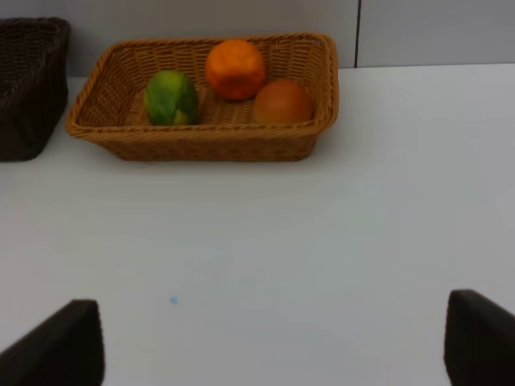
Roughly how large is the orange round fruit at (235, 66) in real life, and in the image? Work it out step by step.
Physical size: about 7.1 cm
Opposite edges: (235, 39), (235, 100)
Size in pixels = 100 - 39 = 61 px
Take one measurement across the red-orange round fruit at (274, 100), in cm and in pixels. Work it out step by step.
Physical size: about 6.3 cm
Opposite edges: (255, 100), (311, 100)
Size in pixels = 311 - 255 = 56 px
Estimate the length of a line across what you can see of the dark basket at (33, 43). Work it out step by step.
Physical size: about 16.8 cm
Opposite edges: (35, 18), (35, 157)
Size in pixels = 157 - 18 = 139 px
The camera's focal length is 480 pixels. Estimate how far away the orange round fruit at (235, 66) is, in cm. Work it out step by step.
Depth = focal length * physical size / size in pixels = 480 * 7.1 / 61 = 55.9 cm
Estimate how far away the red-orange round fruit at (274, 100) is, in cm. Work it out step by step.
Depth = focal length * physical size / size in pixels = 480 * 6.3 / 56 = 54.0 cm
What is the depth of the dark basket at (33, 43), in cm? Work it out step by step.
Depth = focal length * physical size / size in pixels = 480 * 16.8 / 139 = 58.0 cm
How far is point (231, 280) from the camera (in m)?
0.444
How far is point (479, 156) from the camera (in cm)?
52.8
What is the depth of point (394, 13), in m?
0.583
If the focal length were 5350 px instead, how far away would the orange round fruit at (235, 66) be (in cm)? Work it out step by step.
Depth = focal length * physical size / size in pixels = 5350 * 7.1 / 61 = 622.7 cm
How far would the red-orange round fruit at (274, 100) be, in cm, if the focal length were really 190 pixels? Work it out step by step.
Depth = focal length * physical size / size in pixels = 190 * 6.3 / 56 = 21.4 cm
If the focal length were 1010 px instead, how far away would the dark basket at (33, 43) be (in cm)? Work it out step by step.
Depth = focal length * physical size / size in pixels = 1010 * 16.8 / 139 = 122.1 cm
